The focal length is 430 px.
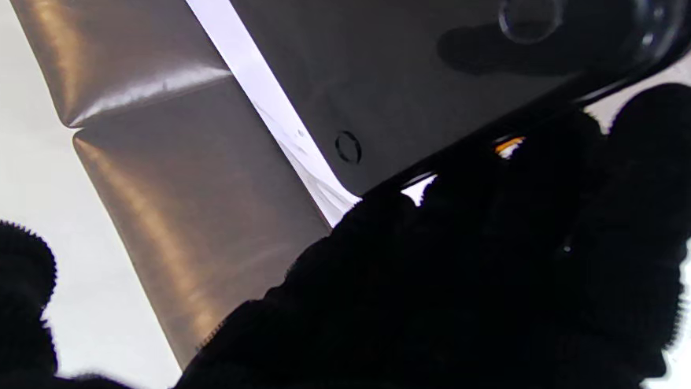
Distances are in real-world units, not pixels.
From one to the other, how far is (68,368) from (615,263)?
0.368m

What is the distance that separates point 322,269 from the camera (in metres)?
0.122

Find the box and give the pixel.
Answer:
[397,16]

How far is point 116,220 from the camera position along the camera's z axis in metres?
0.362

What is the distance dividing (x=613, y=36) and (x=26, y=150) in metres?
0.429

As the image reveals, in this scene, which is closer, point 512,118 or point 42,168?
point 512,118

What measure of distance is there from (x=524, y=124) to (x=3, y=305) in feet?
0.403

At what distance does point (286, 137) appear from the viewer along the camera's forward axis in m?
0.430

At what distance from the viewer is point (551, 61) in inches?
3.69

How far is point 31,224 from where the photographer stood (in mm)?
334

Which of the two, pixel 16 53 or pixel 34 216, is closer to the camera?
pixel 34 216

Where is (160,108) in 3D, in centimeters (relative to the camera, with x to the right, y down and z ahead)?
(-19.0, -8.9, 42.0)

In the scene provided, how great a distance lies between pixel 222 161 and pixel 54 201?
15.4 cm

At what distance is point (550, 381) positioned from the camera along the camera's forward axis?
84mm

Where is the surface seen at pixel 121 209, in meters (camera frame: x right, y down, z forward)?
(-0.201, 0.013, 0.367)

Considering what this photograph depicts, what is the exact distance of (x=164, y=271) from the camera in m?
0.364

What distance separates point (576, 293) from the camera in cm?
9.2

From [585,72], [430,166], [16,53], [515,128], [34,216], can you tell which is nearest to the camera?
[585,72]
